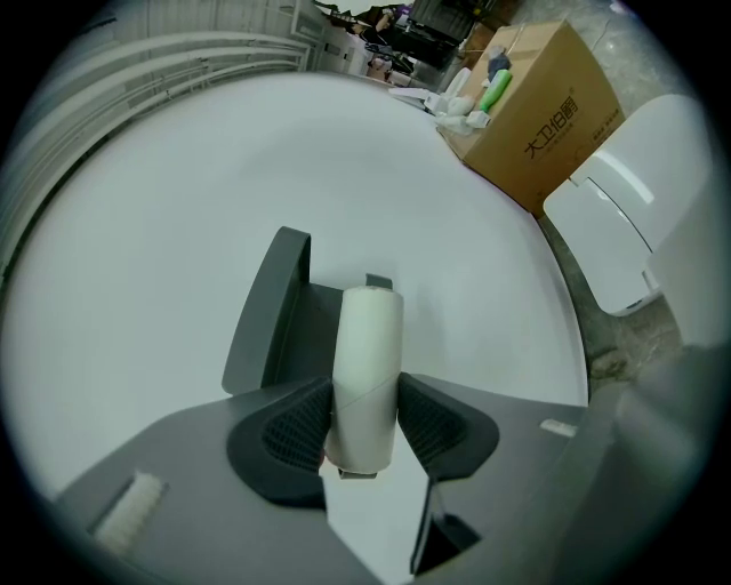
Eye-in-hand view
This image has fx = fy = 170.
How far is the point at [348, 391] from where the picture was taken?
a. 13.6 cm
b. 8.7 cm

b

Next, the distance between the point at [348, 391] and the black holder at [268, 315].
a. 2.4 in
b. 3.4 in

a

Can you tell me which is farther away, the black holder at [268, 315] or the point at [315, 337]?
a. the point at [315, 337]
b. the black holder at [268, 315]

a

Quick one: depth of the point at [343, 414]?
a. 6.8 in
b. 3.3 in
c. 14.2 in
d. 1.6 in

b

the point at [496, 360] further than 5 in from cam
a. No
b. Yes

b

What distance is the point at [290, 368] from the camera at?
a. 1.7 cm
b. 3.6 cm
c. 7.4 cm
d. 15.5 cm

d

